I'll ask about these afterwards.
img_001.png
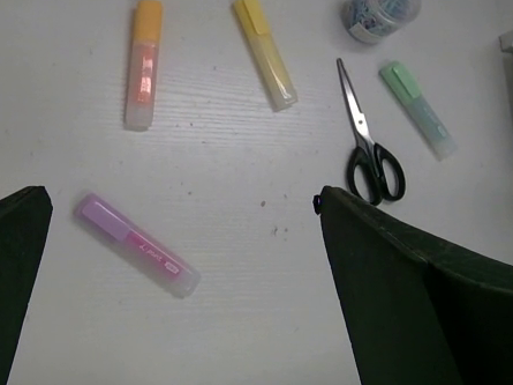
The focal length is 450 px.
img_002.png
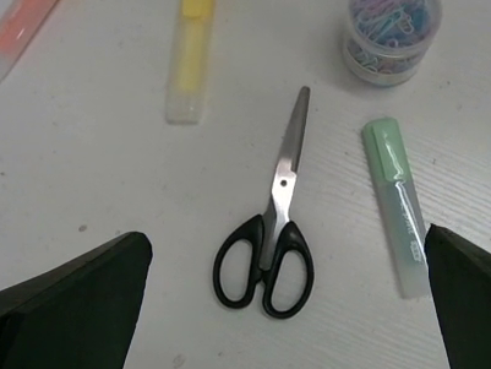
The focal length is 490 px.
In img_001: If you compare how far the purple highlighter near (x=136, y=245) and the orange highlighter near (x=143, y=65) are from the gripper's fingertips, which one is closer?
purple highlighter
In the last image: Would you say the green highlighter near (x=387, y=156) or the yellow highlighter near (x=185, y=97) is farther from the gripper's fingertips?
yellow highlighter
